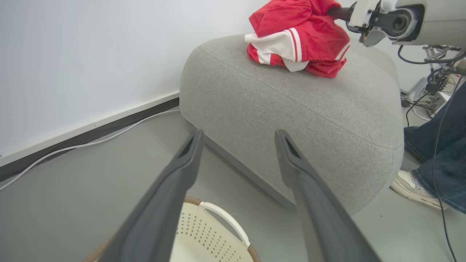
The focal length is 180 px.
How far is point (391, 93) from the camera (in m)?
0.409
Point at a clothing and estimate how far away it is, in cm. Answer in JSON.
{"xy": [306, 36], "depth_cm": 31.9}
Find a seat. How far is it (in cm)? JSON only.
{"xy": [291, 109], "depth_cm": 33.4}
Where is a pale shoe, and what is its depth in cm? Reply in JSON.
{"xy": [411, 184], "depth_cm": 57.8}
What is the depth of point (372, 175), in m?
0.288
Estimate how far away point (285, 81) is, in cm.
35.7
